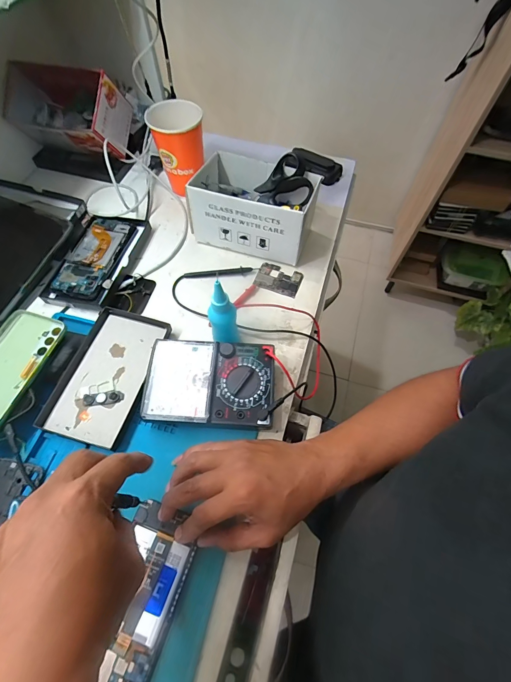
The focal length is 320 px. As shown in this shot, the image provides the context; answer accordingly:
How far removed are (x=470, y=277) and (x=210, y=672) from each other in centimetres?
128.0

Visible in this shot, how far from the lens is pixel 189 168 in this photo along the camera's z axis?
52.8 cm

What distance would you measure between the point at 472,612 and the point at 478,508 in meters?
0.059

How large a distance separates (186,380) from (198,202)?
0.265m

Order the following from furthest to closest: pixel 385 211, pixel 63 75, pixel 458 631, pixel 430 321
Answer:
pixel 385 211
pixel 430 321
pixel 63 75
pixel 458 631

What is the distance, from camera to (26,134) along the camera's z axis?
0.616 m

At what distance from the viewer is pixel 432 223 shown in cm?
102.5

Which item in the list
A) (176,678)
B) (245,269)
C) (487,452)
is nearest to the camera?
(487,452)

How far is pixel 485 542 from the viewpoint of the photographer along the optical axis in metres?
0.200

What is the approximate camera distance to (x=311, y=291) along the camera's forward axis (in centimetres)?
48.2

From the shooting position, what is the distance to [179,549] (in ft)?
1.046

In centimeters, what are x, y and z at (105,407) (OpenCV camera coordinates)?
(-18.1, 8.0, 38.6)

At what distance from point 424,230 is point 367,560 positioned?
1054mm

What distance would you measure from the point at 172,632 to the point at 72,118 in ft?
2.593

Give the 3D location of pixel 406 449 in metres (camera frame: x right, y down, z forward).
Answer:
(0.167, 0.120, 0.353)

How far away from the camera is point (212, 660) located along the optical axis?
28.7cm

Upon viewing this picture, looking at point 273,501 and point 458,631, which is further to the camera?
point 273,501

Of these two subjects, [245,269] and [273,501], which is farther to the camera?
[245,269]

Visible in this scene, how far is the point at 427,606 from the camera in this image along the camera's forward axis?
0.214m

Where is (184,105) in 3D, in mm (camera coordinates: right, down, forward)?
(-111, -368, 497)

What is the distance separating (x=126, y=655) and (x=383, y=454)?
0.305 m

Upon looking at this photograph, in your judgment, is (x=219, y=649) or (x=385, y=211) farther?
(x=385, y=211)

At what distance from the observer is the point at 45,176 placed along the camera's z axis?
627 millimetres
